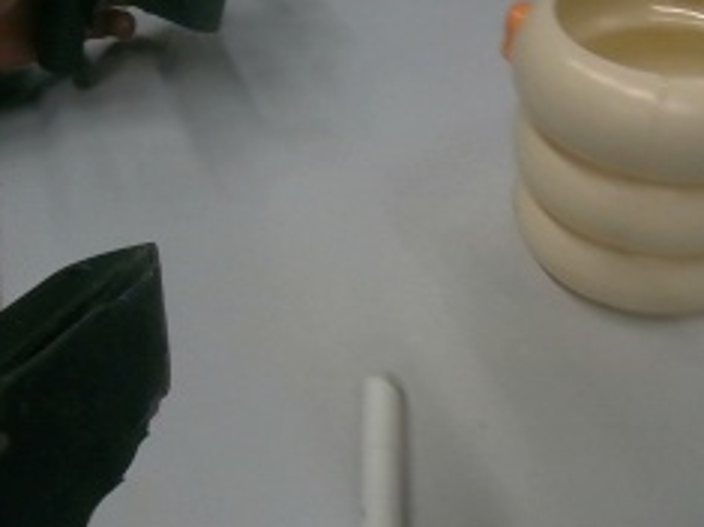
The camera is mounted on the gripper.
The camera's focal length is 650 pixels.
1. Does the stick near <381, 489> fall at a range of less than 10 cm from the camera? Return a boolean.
False
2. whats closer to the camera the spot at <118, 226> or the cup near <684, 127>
cup near <684, 127>
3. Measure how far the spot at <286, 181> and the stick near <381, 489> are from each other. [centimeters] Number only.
16.3
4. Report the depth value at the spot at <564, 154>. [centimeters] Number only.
19.8
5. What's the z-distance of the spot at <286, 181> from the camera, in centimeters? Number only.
31.6
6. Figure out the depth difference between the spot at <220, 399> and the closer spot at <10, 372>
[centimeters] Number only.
18.0
